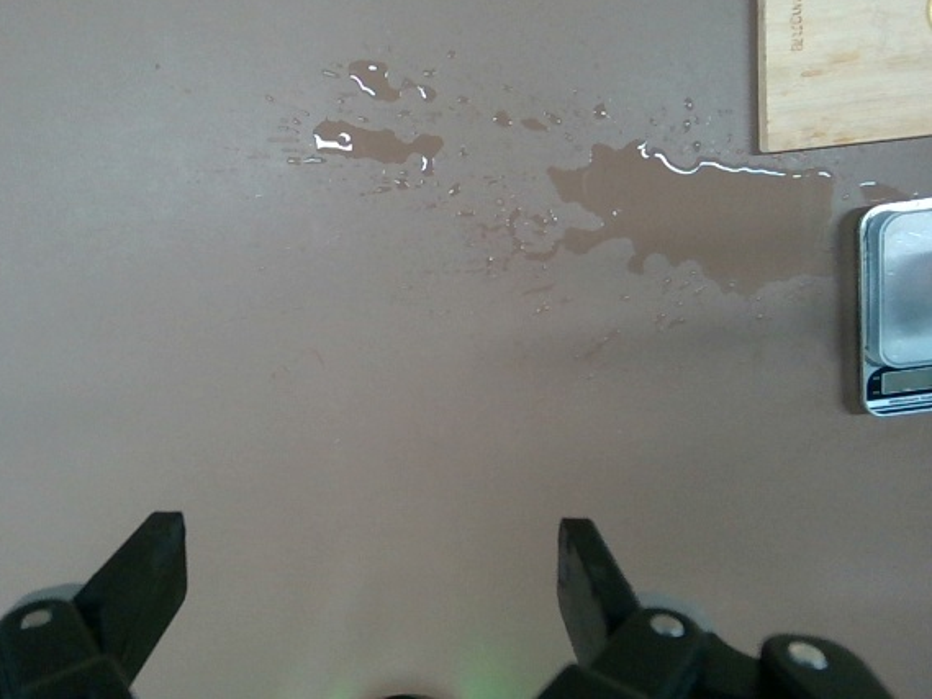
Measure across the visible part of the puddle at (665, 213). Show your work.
Real size ≈ 25.4 cm
Opposite edges: (560, 197), (824, 239)
Size in the image = √((824 - 560)² + (239 - 197)²) = 267 px
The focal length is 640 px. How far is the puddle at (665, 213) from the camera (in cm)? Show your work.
Distance = focal length · real size / size in the image = 640 · 25.4 / 267 = 60.9 cm
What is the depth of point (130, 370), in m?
0.639
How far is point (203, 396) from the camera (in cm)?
64.3
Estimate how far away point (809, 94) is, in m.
0.562
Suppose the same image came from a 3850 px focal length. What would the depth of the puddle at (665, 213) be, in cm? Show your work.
Distance = focal length · real size / size in the image = 3850 · 25.4 / 267 = 366.3 cm
